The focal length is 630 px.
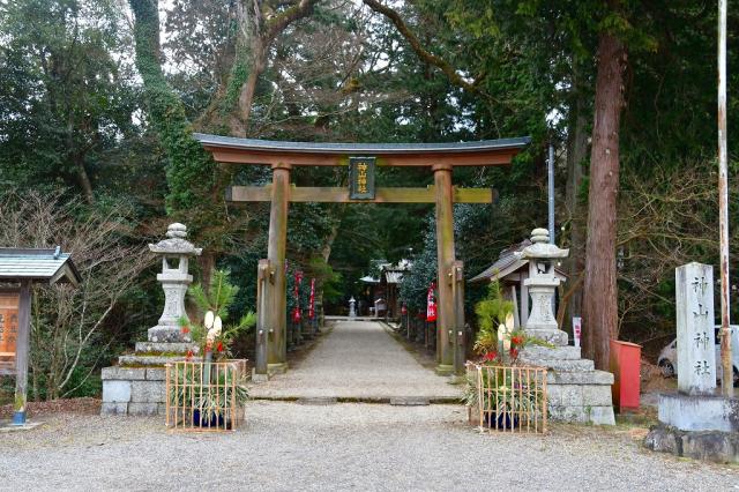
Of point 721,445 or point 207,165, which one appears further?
point 207,165

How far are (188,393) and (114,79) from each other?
46.1 ft

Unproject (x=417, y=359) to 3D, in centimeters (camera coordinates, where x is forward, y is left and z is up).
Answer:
(1582, -120, -286)

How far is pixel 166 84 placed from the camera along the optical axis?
15.7 meters

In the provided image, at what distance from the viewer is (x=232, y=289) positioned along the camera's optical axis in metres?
8.19

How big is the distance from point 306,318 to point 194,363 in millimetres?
16382

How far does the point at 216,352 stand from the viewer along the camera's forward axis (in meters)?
8.00

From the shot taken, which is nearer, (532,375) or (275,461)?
(275,461)

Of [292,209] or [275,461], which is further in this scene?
[292,209]

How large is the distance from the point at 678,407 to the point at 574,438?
1.23m

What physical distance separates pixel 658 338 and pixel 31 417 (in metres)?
15.4

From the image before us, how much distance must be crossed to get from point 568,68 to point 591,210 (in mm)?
3361

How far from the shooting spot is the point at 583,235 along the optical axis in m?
14.2

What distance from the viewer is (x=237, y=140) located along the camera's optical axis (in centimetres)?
1277

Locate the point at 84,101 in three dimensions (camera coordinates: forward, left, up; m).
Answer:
(17.83, 8.06, 4.11)

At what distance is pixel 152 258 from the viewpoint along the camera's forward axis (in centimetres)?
1439

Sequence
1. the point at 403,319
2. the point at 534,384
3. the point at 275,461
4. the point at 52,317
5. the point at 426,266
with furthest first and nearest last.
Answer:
1. the point at 403,319
2. the point at 426,266
3. the point at 52,317
4. the point at 534,384
5. the point at 275,461

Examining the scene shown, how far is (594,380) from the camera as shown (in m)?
8.23

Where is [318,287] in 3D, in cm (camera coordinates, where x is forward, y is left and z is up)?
(2572, 210, -168)

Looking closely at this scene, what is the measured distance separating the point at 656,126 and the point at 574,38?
10.6 feet

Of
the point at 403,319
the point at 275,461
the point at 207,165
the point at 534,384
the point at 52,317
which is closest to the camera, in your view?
the point at 275,461

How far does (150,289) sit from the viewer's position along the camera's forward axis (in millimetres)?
16266

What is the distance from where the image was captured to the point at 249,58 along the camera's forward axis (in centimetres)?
1597
